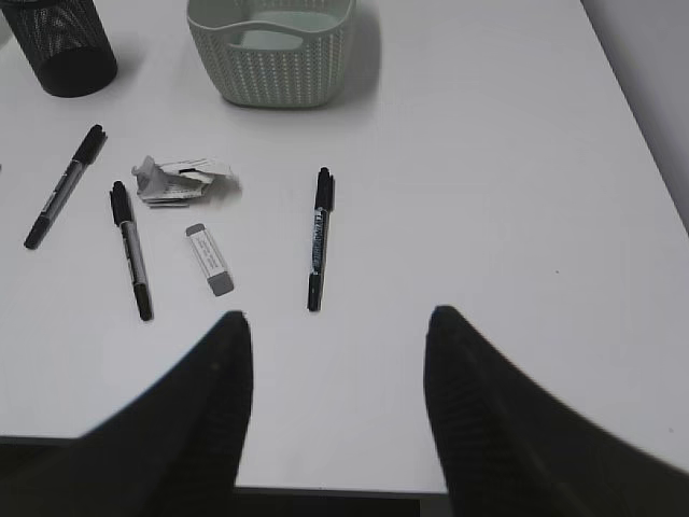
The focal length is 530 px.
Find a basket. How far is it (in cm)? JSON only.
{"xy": [271, 54], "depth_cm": 45.5}
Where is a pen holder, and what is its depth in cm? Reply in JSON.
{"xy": [64, 45], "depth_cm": 49.3}
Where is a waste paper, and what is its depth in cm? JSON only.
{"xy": [182, 182], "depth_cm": 44.4}
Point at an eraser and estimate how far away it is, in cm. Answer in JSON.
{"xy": [211, 261], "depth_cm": 39.3}
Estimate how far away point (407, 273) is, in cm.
39.9
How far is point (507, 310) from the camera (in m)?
0.38
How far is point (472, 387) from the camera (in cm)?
8.8
